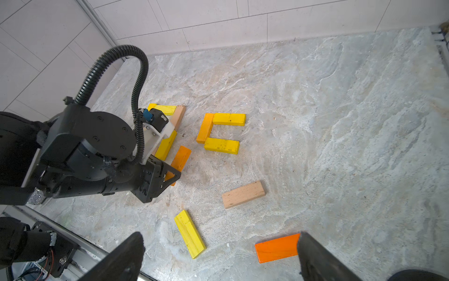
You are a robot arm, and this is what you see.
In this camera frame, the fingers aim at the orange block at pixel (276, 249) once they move down.
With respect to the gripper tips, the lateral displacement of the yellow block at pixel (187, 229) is 6cm left.
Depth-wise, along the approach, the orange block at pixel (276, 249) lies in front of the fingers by 11cm.
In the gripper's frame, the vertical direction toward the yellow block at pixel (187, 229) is down.
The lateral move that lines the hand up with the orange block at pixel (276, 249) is 10cm right.
